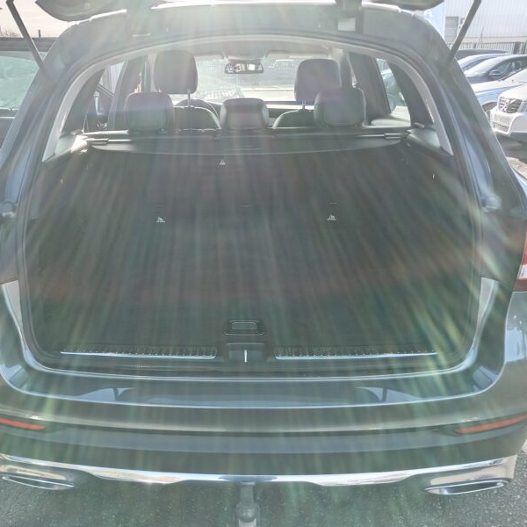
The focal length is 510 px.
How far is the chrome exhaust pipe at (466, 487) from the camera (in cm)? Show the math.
Edges: (426, 491), (508, 482)
Actual span ≈ 24.1 cm
Apparent span = √((508 - 426)² + (491 - 482)²) = 82 px
Distance from the camera = focal length × actual span / apparent span = 510 × 24.1 / 82 = 149.9 cm
